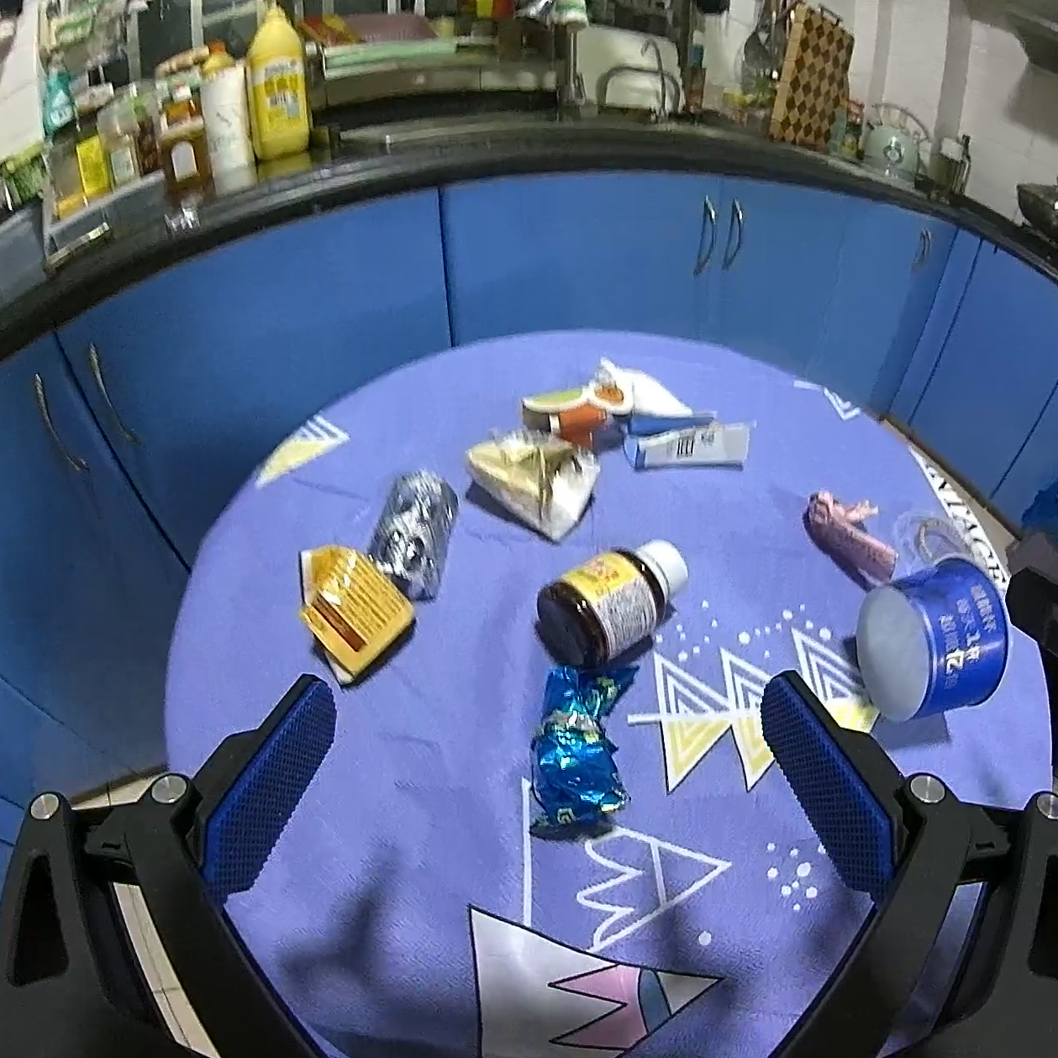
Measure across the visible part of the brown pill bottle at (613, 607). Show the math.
True size ~ 7.7 cm
Edges: (544, 645), (686, 568)
Apparent size = sqrt((686 - 544)**2 + (645 - 568)**2) = 162 px
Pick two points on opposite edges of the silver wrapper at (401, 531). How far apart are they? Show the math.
True size ~ 4.2 cm
Edges: (374, 525), (449, 543)
Apparent size = sqrt((449 - 374)**2 + (543 - 525)**2) = 77 px
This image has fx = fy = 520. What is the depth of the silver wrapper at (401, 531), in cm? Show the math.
Distance from the camera = focal length * true size / apparent size = 520 * 4.2 / 77 = 28.4 cm
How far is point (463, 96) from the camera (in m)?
0.685
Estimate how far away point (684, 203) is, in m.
0.513
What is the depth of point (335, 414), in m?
0.371
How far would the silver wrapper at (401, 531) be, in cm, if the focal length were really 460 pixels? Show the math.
Distance from the camera = focal length * true size / apparent size = 460 * 4.2 / 77 = 25.1 cm
